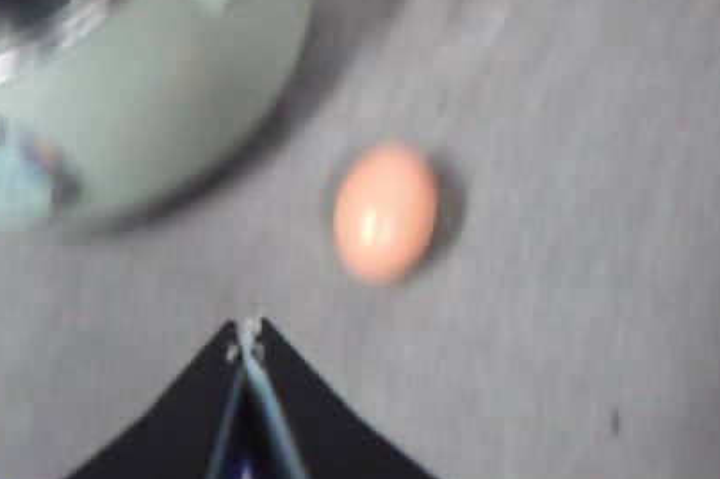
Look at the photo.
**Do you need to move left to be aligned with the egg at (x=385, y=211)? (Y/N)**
N.

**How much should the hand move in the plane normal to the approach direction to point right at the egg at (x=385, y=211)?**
Right by 5.8 centimeters, down by 5.7 centimeters.

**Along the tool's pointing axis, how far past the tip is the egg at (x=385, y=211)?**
19.1 centimeters.

